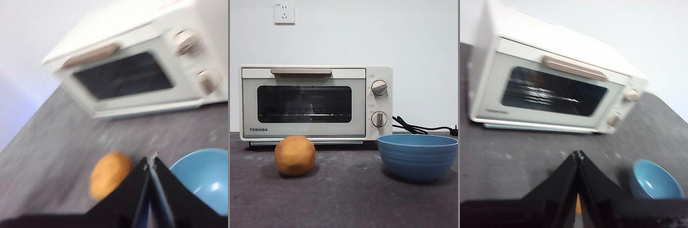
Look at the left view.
how far do I still have to push forward to be even with the potato near (109, 174)
Answer in inches.
10.0
Vertically, in the gripper's view, how far is the potato near (109, 174) from the jaws' center line in inches? Positive means down.
7.1
Estimate how much forward motion is left before the fingertips draw even with the bowl near (213, 180). Answer in inches.
7.7
The bowl near (213, 180) is on the left or the right of the end effector?
right
Side offset from my fingertips to the potato near (109, 174) in inches? Count left as positive.
2.6
